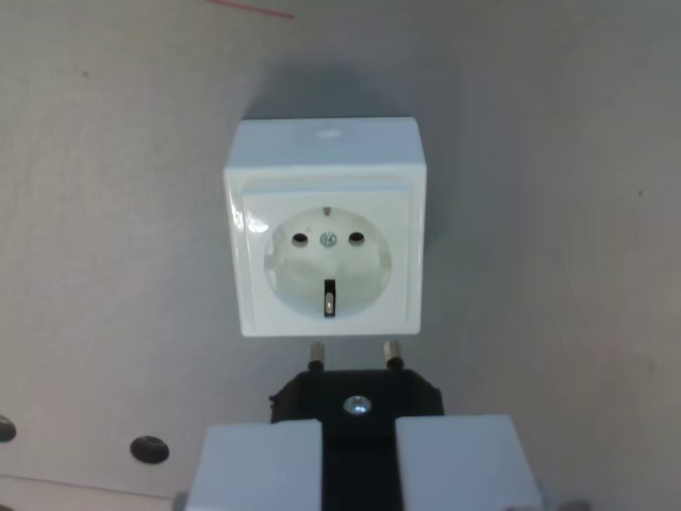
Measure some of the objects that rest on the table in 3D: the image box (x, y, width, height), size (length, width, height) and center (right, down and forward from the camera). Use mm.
white power socket: [225, 118, 202, 218]; [60, 59, 51]; [-4, -12, 223] mm

